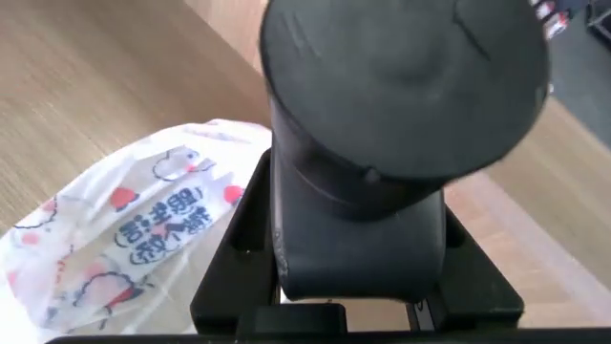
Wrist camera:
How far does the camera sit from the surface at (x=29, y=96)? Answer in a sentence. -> The camera is 38.6 centimeters from the surface at (x=29, y=96).
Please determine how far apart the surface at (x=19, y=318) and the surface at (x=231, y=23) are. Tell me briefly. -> About 43.8 centimeters.
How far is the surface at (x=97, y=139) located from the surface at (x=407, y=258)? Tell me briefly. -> Roughly 43.2 centimeters.
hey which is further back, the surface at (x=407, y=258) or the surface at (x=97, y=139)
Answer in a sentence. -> It's the surface at (x=97, y=139).
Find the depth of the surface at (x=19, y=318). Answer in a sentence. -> I'd say 27.5 centimeters.
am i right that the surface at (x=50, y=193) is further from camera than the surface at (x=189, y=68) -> No.
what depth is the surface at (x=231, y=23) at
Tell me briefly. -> 48.5 centimeters, roughly.
